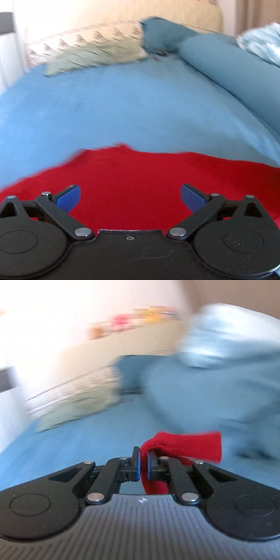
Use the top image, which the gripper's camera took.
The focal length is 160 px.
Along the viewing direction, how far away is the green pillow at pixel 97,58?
Depth: 85.5 cm.
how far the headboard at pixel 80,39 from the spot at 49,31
Close to 29.1 cm.
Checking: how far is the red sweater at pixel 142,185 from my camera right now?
I'd estimate 25.5 cm.
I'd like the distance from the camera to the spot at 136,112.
44.0 cm.
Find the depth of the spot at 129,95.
Somewhere near 52.2 cm.
